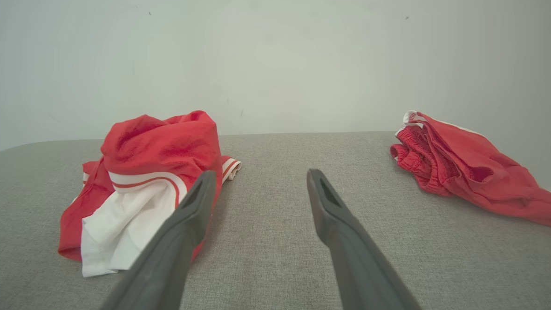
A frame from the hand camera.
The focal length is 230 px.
1. camera distance: the surface at (x=390, y=306) less than the surface at (x=147, y=142)? True or false?
true
2. does the surface at (x=467, y=154) exceed 17 centimeters in distance from the camera
True or false?
true
3. Could you tell me how far apart the surface at (x=473, y=11) and the surface at (x=467, y=154) really are? Round it.
45 centimeters
4. I'm wondering how far the surface at (x=390, y=306) is from the surface at (x=393, y=70). Round it.
61 centimeters
5. Tell me by how much the surface at (x=473, y=11) is farther from the camera than the surface at (x=462, y=223). Round it.
27 centimeters
6. How do the surface at (x=393, y=70) and the surface at (x=38, y=295) compare, which is closer to the camera?
the surface at (x=38, y=295)
7. What distance is there between the surface at (x=38, y=295) and the surface at (x=462, y=223)? Round it.
41 centimeters
